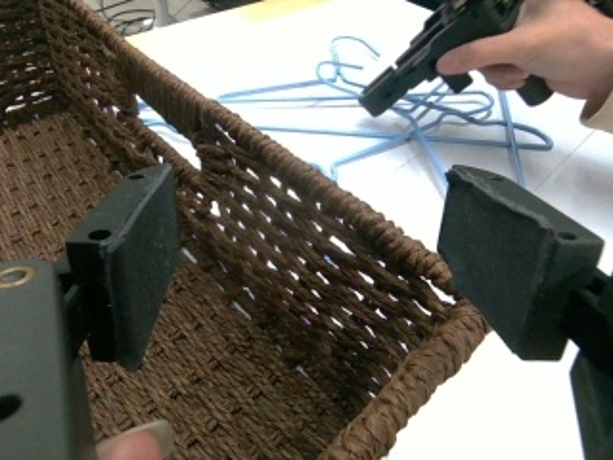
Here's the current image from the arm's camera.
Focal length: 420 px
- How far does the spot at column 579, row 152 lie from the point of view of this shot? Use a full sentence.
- The distance from the camera to the spot at column 579, row 152 is 40.9 centimeters.
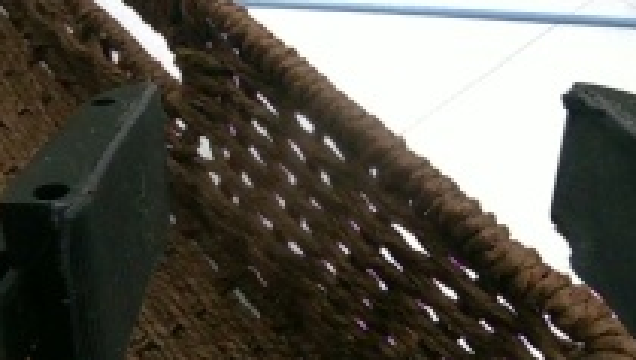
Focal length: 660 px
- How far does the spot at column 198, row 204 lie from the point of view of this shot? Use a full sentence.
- The distance from the camera to the spot at column 198, row 204 is 24.2 centimeters.
